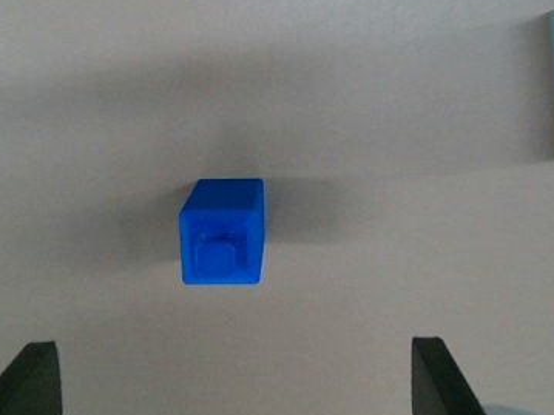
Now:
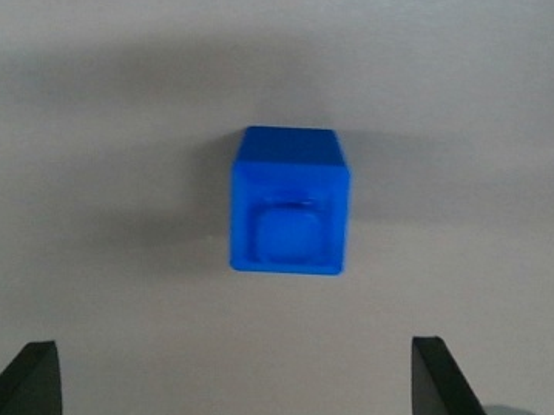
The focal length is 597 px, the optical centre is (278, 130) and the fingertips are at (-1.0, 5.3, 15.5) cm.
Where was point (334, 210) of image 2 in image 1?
[249, 240]
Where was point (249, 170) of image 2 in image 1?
[190, 215]
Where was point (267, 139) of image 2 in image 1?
[208, 190]
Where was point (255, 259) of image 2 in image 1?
[199, 276]
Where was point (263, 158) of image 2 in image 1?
[200, 206]
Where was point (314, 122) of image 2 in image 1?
[246, 173]
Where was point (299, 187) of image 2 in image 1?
[225, 225]
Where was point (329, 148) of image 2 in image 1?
[248, 197]
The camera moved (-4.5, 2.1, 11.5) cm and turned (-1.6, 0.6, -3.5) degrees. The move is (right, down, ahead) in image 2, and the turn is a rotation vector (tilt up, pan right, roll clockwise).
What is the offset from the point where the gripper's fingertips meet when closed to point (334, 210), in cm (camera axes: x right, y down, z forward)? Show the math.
Match in image 1: (249, 240)
Lens distortion: small
Corrected for the turn = (249, 240) rotated by (1.6, -0.6, 3.5) degrees = (237, 221)
Disparity in x = 237 − 334 = -97 px
Pixels from centre = 237 − 278 = -41 px
Depth = (focal length × move right − pixels from centre × move ahead) / disparity = (597 × (-4.5) − (-41) × 11.5) / (-97) = (-2686.5 − (-471.5)) / (-97) = -2215 / (-97) = 22.8 cm
Right of the camera = (x − centre x) × depth / focal length = (334 − 278) × 22.8 / 597 = 2.1 cm
Down from the camera = (y − centre y) × depth / focal length = (210 − 130) × 22.8 / 597 = 3.1 cm
Offset = (right, down, depth) − fingertips = (2.1, 3.1, 22.8) − (-1.0, 5.3, 15.5) = (3.1, -2.2, 7.3) cm
Is that point where the fingertips would close? no
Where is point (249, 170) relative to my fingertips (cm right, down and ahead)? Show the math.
Match in image 1: (190, 215)
Lens distortion: small
Corrected for the turn = (190, 215) rotated by (1.6, -0.6, 3.5) degrees = (179, 192)
Disparity in x = 179 − 249 = -70 px
Pixels from centre = 179 − 278 = -99 px
Depth = (focal length × move right − pixels from centre × move ahead) / disparity = (597 × (-4.5) − (-99) × 11.5) / (-70) = (-2686.5 − (-1138.5)) / (-70) = -1548 / (-70) = 22.1 cm
Right of the camera = (x − centre x) × depth / focal length = (249 − 278) × 22.1 / 597 = -1.1 cm
Down from the camera = (y − centre y) × depth / focal length = (170 − 130) × 22.1 / 597 = 1.5 cm
Offset = (right, down, depth) − fingertips = (-1.1, 1.5, 22.1) − (-1.0, 5.3, 15.5) = (-0.1, -3.8, 6.6) cm
Is that point where the fingertips would close? no
